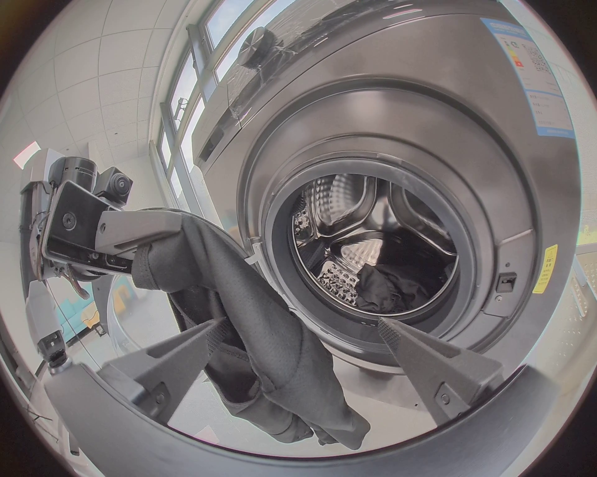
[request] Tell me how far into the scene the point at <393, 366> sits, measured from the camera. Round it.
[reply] 23 cm.
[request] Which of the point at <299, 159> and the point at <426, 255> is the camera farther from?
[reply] The point at <426, 255>.
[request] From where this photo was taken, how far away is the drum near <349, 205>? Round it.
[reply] 47 cm.
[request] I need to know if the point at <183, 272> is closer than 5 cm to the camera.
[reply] No.
